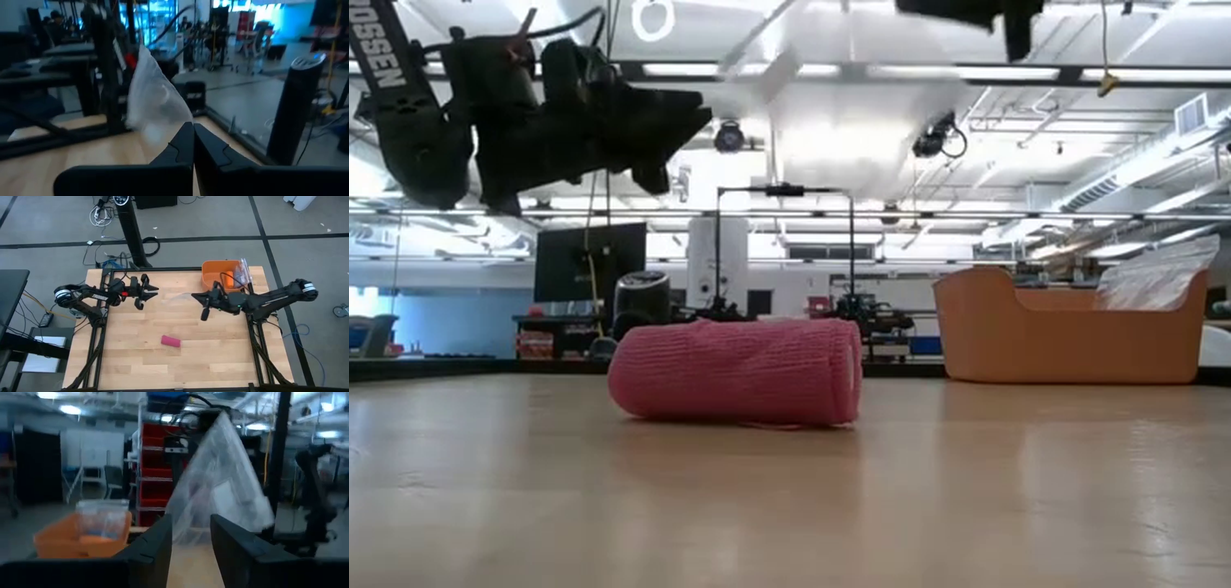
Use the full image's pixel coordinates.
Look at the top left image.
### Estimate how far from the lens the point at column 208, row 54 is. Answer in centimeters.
Around 494 cm

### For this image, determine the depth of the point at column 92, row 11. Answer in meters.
Around 0.47 m

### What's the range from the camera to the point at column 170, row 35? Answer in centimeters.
Around 412 cm

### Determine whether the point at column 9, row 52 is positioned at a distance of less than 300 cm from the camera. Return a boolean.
True

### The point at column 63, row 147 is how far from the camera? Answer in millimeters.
Around 577 mm

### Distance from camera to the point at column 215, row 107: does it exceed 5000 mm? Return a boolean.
False

